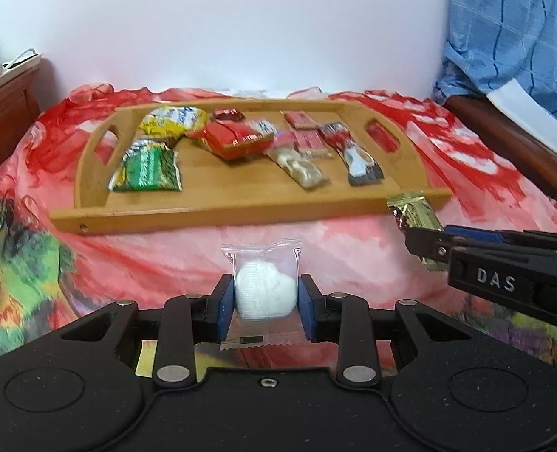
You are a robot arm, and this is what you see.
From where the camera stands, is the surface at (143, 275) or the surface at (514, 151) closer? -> surface at (143, 275)
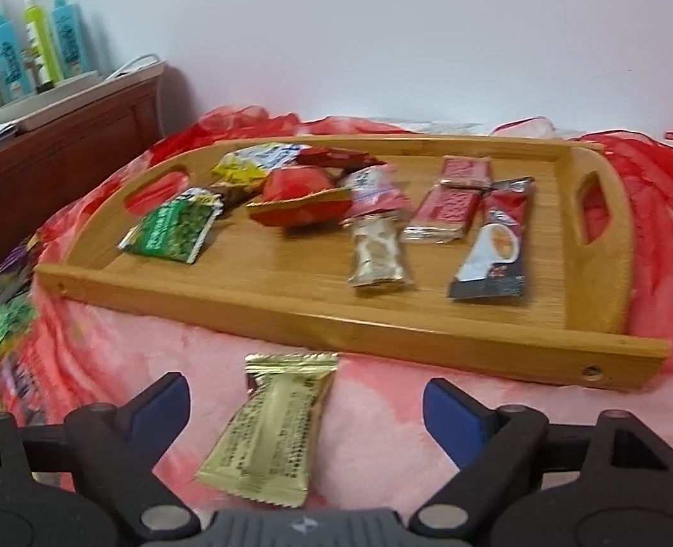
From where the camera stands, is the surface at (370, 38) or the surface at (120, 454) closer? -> surface at (120, 454)
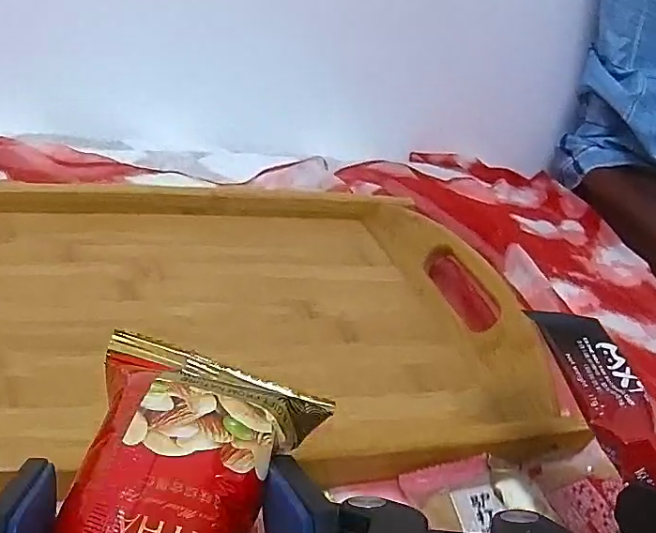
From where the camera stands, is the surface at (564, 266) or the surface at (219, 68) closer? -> surface at (564, 266)
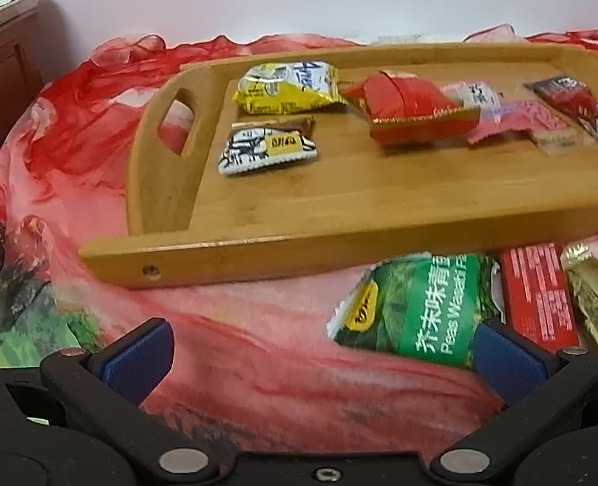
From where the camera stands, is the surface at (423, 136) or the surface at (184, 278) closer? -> surface at (184, 278)
